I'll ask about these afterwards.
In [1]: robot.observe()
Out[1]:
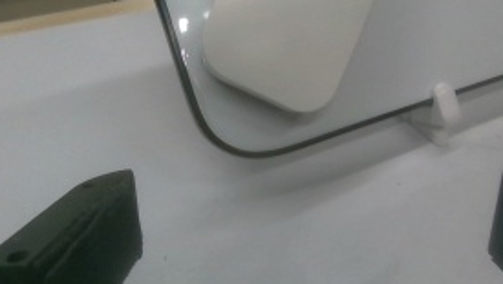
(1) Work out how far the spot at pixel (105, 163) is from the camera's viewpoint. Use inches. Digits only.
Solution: 9.3
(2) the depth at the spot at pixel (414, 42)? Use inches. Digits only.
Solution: 8.2
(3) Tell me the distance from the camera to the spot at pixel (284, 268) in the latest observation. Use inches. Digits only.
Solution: 6.8
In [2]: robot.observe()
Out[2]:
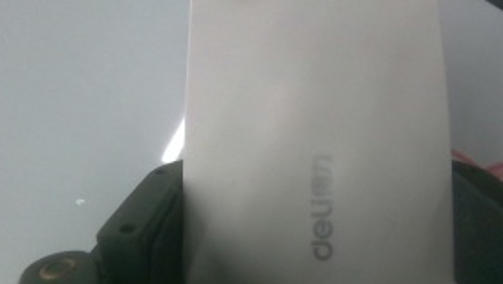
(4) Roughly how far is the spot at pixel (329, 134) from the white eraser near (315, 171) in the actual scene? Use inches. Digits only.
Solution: 0.3
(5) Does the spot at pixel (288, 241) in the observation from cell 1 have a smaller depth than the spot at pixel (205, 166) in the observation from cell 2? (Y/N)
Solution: N.
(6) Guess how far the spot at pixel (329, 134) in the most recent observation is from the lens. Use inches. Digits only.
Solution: 3.3
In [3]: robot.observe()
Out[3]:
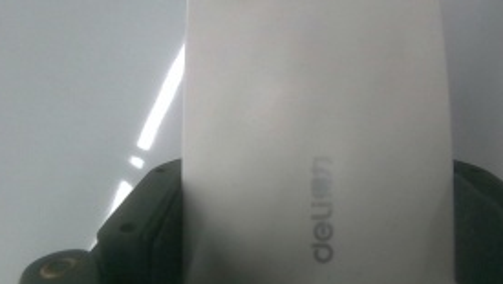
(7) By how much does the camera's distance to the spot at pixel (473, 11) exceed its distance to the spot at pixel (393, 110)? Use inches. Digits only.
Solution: 1.6
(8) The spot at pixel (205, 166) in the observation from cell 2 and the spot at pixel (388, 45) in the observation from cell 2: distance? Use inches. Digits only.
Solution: 1.9
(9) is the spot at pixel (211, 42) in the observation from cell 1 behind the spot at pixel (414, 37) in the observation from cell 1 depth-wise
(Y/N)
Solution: N.
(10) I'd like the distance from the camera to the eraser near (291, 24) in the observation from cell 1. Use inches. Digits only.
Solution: 6.9
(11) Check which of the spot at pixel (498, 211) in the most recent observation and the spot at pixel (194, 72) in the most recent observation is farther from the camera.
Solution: spot at pixel (194, 72) in the most recent observation
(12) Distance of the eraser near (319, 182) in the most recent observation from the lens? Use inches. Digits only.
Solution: 3.3
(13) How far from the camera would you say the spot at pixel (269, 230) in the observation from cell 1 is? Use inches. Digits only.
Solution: 7.4
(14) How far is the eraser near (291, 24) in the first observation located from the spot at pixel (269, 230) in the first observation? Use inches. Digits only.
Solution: 3.7
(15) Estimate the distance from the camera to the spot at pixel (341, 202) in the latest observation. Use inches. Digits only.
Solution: 3.2
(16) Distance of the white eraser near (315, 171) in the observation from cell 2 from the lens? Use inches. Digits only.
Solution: 3.3
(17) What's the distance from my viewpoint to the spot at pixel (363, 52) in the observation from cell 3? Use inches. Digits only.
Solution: 3.4
